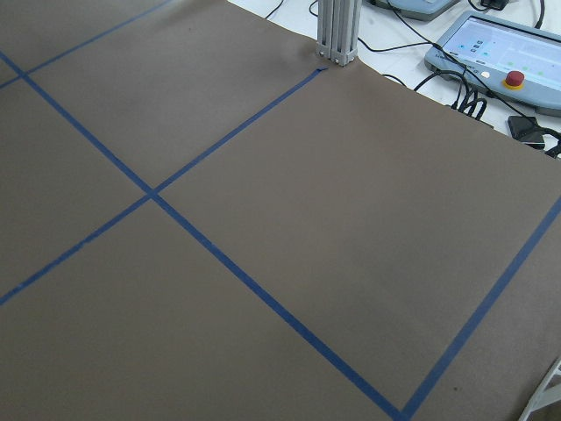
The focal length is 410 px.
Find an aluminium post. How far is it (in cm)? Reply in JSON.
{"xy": [337, 30], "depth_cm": 63.3}
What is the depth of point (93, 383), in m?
0.402
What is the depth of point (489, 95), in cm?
75.4
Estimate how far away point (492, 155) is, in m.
0.548
